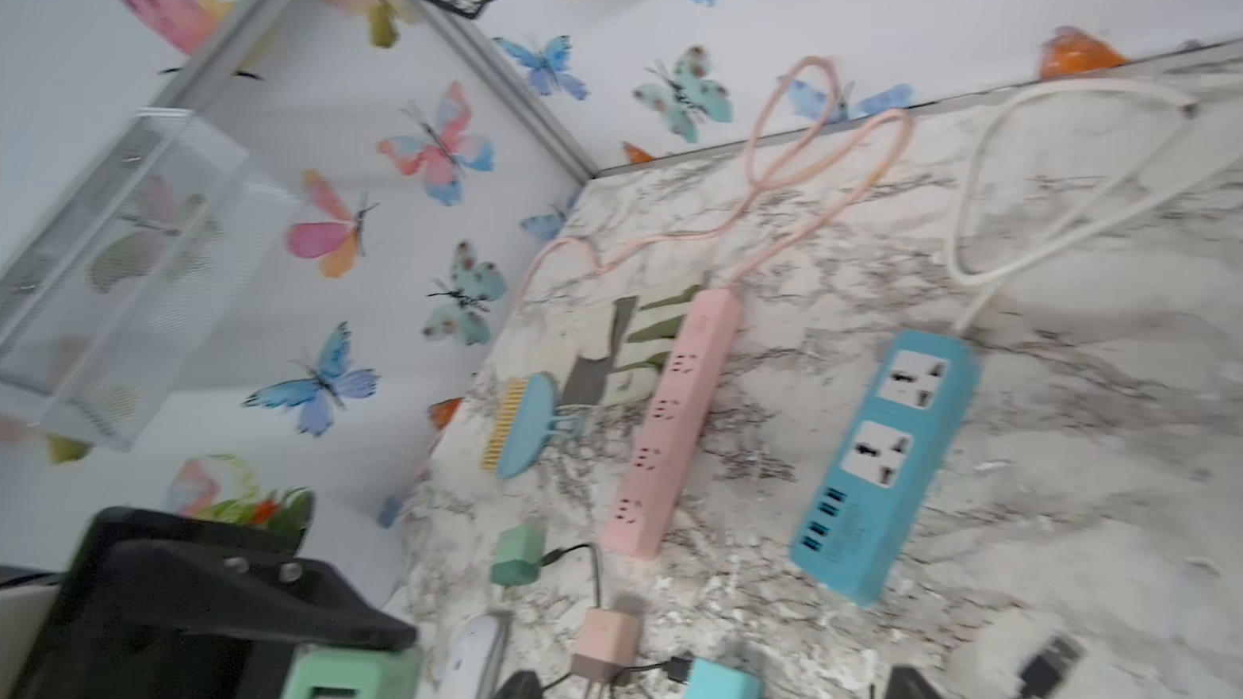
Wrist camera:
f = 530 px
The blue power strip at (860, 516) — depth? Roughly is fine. 31 centimeters.
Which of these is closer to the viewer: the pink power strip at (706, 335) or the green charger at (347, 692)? The green charger is in front.
